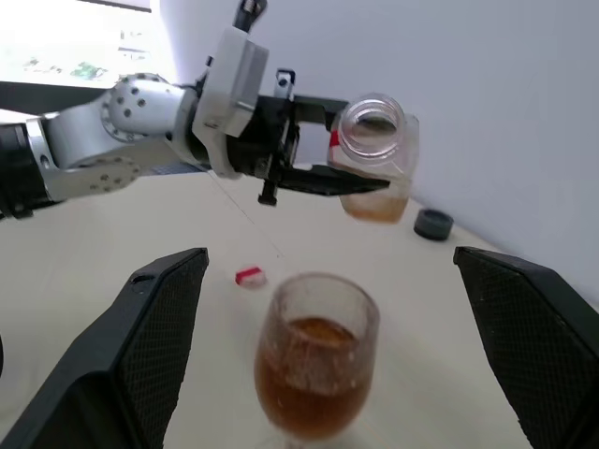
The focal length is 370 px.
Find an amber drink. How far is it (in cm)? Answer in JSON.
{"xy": [311, 375], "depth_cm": 19.4}
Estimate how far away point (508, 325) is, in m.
0.079
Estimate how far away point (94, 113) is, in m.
0.270
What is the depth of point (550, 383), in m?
0.066
